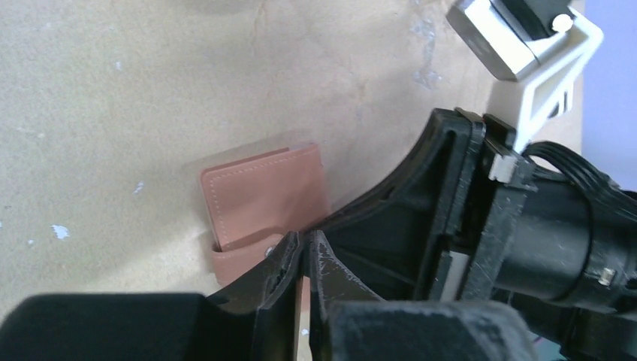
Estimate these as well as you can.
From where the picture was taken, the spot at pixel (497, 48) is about 12.1 centimetres away.
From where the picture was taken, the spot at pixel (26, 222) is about 13.9 centimetres away.
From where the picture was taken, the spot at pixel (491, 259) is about 12.5 centimetres away.
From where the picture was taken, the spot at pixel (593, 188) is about 13.1 centimetres away.
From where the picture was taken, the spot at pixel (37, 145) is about 13.8 centimetres away.
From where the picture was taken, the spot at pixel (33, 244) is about 14.2 centimetres away.
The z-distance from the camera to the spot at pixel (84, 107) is 14.5 centimetres.
